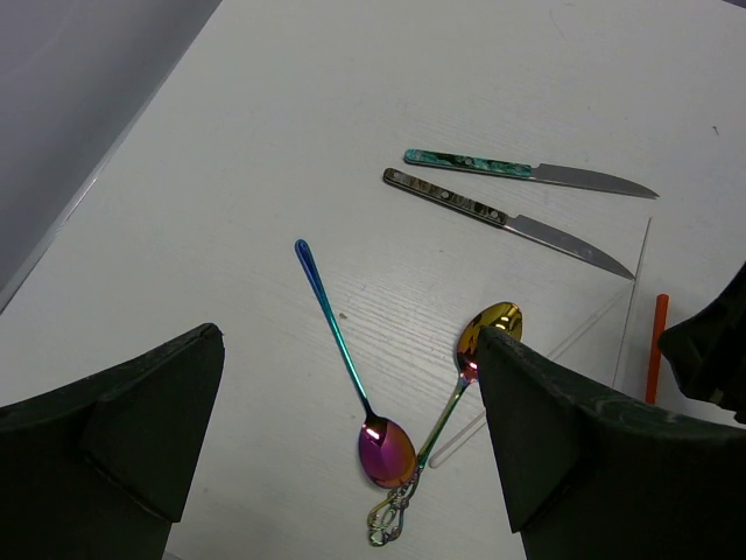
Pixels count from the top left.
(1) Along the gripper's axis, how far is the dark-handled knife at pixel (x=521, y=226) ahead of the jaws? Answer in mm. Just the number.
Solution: 213
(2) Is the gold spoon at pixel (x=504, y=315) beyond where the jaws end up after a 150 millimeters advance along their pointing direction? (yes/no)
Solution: No
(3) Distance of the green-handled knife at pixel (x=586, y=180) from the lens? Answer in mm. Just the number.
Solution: 419
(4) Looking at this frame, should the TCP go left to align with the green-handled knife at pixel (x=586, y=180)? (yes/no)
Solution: No
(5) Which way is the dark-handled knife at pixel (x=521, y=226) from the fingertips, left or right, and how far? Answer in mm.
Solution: 142 right
